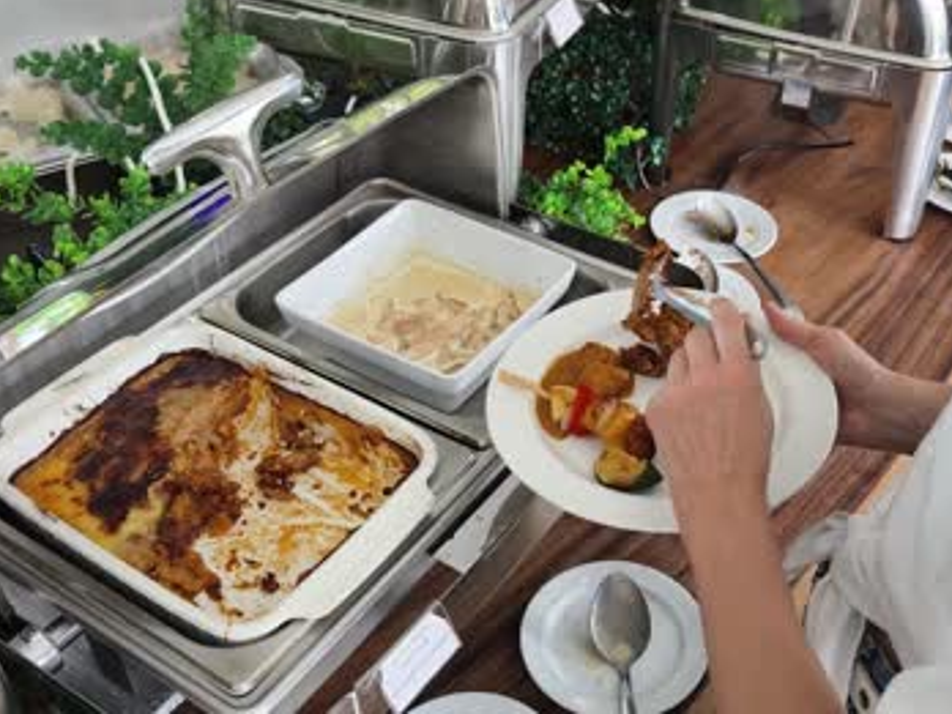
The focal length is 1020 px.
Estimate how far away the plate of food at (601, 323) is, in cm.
92.4
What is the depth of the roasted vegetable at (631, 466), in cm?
88.4
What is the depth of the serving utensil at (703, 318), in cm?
98.6
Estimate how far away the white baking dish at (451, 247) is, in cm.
109.9
